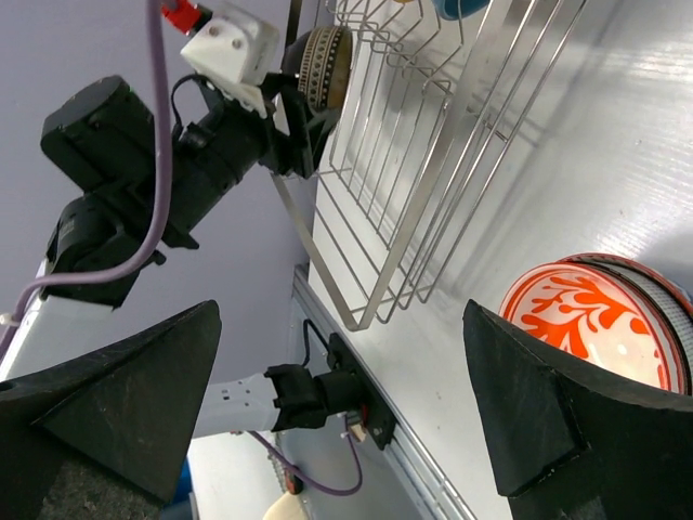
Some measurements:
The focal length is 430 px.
Question: Do we move right or left to line up with the orange patterned bowl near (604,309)?
Answer: Right.

Question: How far in front of the end effector tip, along its axis, is the orange patterned bowl, in cm?
Answer: 6.2 cm.

